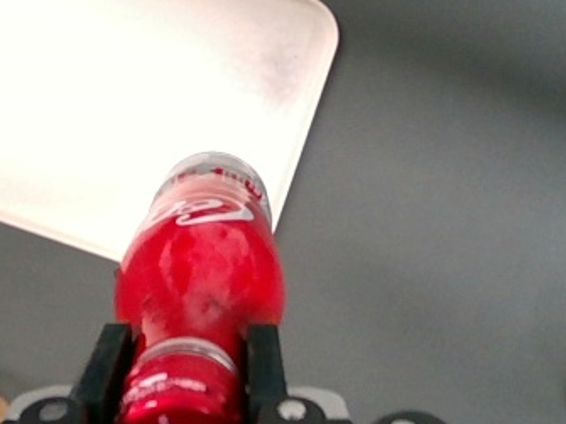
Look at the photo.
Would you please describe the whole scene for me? A gripper with dark fingers is at the bottom of the photo, with a red bottle between its fingers. Beyond the bottle is a brightly lit, pale tray with rounded corners, resting on a plain grey surface.
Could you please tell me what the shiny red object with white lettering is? It is a red bottle with white lettering, which looks like a Coke bottle.
whether the coke bottle at pixel (200, 272) is farther from the viewer than the point at (418, 26)
Return a boolean. False
What distance is there between the coke bottle at pixel (200, 272) and the point at (315, 61) (cm)? 42.3 cm
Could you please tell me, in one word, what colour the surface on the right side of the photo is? Grey.
